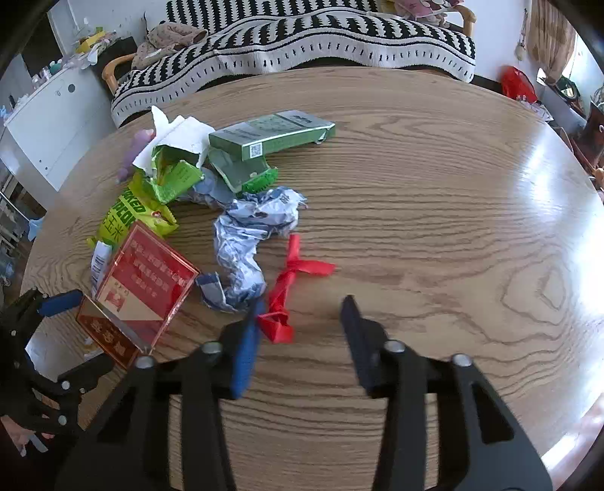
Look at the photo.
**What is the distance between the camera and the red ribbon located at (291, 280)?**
About 13.2 centimeters.

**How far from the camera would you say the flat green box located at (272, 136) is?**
About 15.3 centimeters.

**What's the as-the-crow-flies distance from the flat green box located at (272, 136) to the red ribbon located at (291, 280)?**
About 10.3 centimeters.

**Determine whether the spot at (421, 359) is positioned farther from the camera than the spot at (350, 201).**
No.

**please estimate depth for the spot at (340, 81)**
About 26.1 centimeters.

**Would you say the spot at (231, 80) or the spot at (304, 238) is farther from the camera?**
The spot at (231, 80).

